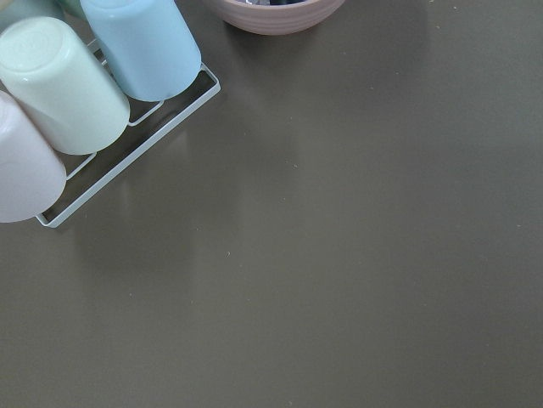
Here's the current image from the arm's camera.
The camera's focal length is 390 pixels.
Q: What's the z-distance of the point at x=358, y=250 from the camera (mm)?
A: 388 millimeters or so.
Q: Estimate how far from the lens the point at x=285, y=290 is. I need it in mm.
A: 382 millimeters from the camera.
Q: depth of the point at x=195, y=238
I need it in mm.
A: 394 millimeters.
Q: How long would a straight line from the point at x=329, y=260 to the point at x=358, y=250 be (mm)?
A: roughly 30 millimeters
Q: How much is the distance from the point at x=285, y=290 to the point at x=195, y=238 (mm)?
A: Best guess: 103 millimeters.
